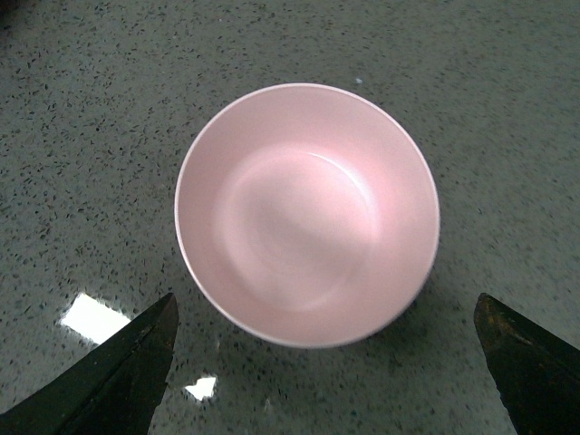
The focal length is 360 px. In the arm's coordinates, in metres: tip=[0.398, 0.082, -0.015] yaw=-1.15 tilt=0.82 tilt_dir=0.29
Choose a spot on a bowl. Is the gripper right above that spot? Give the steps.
Bowl: pixel (306, 206)
Going straight down, the gripper lands at: (279, 314)
Gap right in the image ~ 0.014 m
Gap up in the image ~ 0.061 m
Image right, in the arm's axes = (cos(yaw), sin(yaw)) = (cos(-1.15), sin(-1.15)) = (0.408, -0.913)
Image up, in the arm's axes = (-sin(yaw), cos(yaw)) = (0.913, 0.408)
Move = gap right * image right + gap up * image up = 0.014 * (0.408, -0.913) + 0.061 * (0.913, 0.408) = (0.061, 0.012) m
Target = tip + move = (0.398, 0.082) + (0.061, 0.012) = (0.459, 0.094) m
Length of the move = sqrt(0.061**2 + 0.012**2) = 0.062 m
Lined up (within 0.02 m)? 0.062 >= 0.02, so no
